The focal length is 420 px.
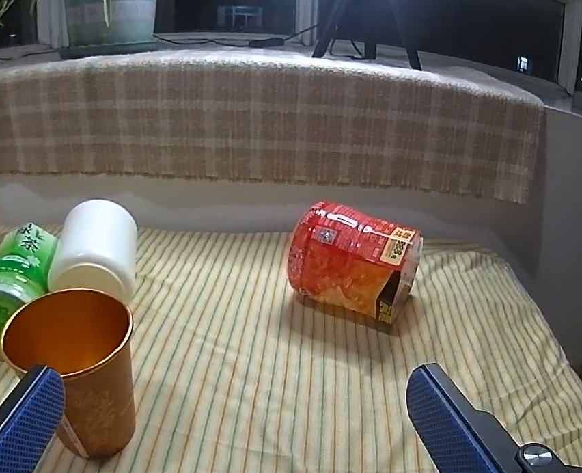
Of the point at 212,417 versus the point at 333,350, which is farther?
the point at 333,350

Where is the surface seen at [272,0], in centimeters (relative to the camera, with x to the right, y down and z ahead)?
(-3.3, -66.4, 105.2)

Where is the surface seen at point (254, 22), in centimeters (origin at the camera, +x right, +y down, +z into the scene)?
(-8.9, -60.8, 108.7)

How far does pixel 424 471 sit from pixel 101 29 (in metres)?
0.573

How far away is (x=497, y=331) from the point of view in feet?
1.125

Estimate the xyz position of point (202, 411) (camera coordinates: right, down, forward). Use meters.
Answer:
(-0.055, 0.113, 0.251)

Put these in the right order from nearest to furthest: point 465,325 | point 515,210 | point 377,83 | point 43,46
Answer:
1. point 465,325
2. point 377,83
3. point 515,210
4. point 43,46

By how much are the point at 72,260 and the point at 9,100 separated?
10.67 inches

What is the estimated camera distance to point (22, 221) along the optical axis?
468 mm

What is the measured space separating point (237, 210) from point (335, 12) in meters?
0.262

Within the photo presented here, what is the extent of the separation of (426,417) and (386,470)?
6.12 inches

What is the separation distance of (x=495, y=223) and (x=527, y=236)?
0.063 m

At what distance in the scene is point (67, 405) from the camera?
0.170m

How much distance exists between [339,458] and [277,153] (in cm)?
31.2

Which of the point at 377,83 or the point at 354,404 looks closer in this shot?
the point at 354,404

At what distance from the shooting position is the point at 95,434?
191mm

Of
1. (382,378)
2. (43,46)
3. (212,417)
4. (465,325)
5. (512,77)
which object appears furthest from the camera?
(512,77)

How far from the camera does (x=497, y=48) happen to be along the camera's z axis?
111.8 cm

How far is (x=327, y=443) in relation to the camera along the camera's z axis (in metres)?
0.236

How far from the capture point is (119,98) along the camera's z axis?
406mm

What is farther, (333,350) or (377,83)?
(377,83)

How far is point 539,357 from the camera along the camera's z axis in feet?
1.029

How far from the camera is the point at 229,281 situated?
38.8 centimetres
